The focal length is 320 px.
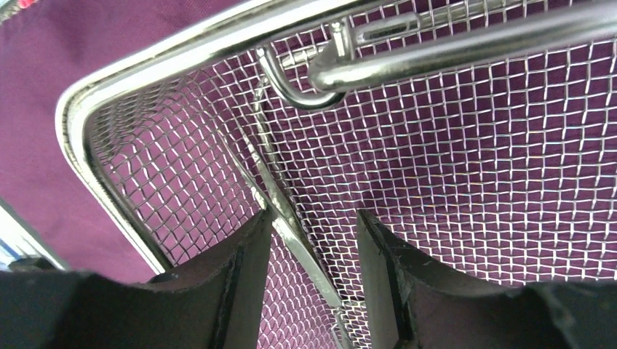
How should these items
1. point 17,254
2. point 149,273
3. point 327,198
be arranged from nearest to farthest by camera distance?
1. point 327,198
2. point 149,273
3. point 17,254

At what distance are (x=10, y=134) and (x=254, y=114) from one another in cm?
19.7

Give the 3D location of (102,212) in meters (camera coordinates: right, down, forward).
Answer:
(-0.159, 0.029, 0.235)

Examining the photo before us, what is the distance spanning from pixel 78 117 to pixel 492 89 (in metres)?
0.13

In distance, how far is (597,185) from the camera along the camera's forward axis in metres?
0.11

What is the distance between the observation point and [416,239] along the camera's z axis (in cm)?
15.2

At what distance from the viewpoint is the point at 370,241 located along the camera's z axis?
10.3 centimetres

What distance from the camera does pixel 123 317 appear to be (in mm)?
37

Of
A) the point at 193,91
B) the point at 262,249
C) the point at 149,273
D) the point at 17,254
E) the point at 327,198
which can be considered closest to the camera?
the point at 262,249

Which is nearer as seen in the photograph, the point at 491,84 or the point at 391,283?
the point at 391,283

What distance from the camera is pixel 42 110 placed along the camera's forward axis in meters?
0.19

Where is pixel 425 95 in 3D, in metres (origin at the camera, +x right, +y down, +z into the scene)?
(0.041, -0.029, 0.116)

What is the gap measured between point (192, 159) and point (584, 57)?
5.87 inches

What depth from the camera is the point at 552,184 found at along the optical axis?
12.0 centimetres

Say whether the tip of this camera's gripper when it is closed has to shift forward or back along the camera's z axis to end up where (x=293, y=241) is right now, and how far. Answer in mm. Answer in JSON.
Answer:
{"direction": "forward", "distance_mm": 24}

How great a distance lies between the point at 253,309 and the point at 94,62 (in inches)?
5.76

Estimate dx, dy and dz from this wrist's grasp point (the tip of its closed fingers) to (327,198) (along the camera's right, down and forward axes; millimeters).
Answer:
(7, -7, 7)

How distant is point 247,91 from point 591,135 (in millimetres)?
128

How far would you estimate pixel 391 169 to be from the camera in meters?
0.13

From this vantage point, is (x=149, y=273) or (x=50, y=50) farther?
(x=149, y=273)

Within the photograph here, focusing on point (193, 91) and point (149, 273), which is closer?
point (193, 91)

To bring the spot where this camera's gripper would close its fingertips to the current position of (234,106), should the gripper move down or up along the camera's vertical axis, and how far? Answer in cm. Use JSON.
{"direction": "up", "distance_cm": 4.9}

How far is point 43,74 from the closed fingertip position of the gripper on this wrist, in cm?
16.9

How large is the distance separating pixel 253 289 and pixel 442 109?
0.299ft

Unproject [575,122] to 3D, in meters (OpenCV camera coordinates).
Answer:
(0.088, -0.018, 0.105)

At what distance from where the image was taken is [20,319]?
0.03 metres

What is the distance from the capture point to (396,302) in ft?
0.23
